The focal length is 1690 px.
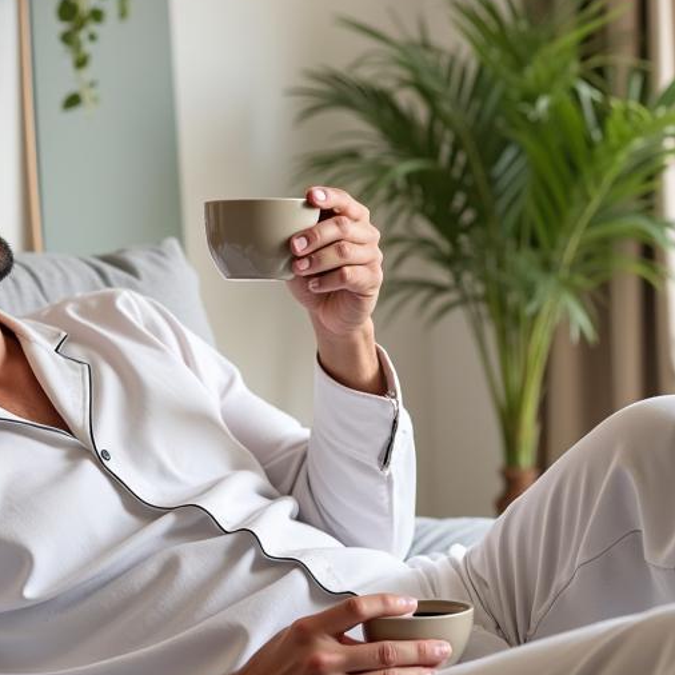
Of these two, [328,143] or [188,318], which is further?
[328,143]

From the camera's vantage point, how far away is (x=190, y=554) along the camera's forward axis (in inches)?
69.0

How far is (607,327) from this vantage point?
158 inches

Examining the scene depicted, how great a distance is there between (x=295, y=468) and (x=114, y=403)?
262 millimetres

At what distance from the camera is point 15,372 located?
1955 millimetres

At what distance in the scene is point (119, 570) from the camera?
175 centimetres

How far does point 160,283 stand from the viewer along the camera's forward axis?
2.38 metres

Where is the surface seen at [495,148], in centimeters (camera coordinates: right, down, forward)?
(35, -42, 376)

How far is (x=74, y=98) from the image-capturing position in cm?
336

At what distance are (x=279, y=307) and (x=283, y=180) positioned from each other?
1.00 ft

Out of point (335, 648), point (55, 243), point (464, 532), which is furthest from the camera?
point (55, 243)

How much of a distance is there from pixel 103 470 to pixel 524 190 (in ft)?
6.95

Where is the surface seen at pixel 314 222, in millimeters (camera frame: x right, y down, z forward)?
(-22, -110, 1615)

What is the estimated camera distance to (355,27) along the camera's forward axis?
3811 mm

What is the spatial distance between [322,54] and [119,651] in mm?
2682

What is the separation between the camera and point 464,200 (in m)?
3.83

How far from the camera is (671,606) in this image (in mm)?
1234

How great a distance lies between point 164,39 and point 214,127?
0.82ft

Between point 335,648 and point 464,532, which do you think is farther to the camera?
point 464,532

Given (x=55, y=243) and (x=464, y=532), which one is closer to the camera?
(x=464, y=532)

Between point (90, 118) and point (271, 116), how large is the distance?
61cm

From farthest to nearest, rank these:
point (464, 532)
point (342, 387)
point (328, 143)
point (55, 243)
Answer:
point (328, 143) → point (55, 243) → point (464, 532) → point (342, 387)

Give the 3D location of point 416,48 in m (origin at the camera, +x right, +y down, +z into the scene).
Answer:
(0.19, -0.68, 3.97)
